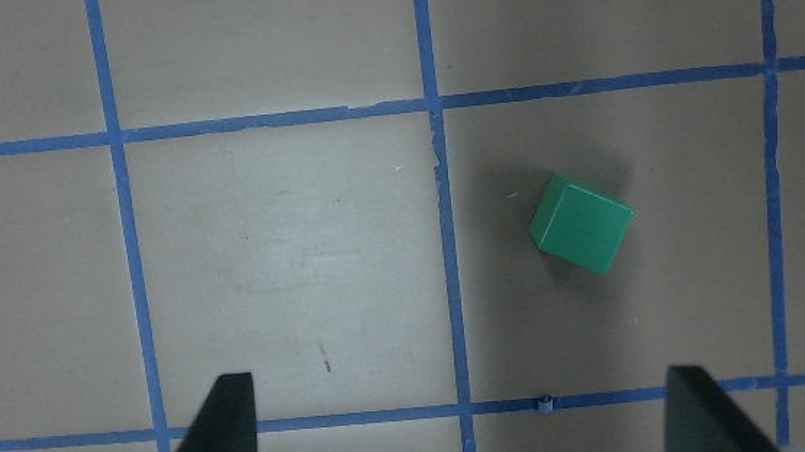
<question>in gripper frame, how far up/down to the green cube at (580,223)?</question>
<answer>Move 2.9 cm down.</answer>
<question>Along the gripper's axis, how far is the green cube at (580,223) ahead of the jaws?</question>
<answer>Approx. 28.7 cm.</answer>
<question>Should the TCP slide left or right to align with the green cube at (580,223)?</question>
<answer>From what I can see, right.</answer>
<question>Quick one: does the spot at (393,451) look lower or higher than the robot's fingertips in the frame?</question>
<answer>In the frame, the spot at (393,451) appears lower than the robot's fingertips.</answer>
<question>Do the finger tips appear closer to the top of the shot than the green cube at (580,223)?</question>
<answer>No.</answer>
